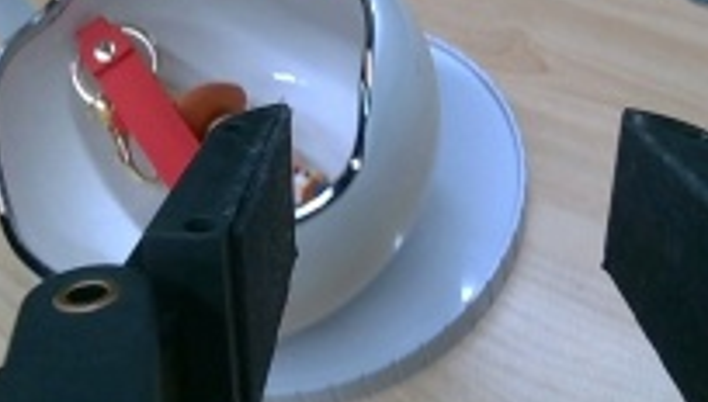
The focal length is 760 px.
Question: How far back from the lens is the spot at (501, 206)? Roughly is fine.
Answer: 26 cm

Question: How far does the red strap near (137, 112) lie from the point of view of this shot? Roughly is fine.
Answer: 25 cm

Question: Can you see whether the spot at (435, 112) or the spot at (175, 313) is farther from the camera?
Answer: The spot at (435, 112)

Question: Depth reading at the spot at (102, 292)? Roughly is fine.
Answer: 7 cm

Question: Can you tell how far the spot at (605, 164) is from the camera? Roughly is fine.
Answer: 28 cm

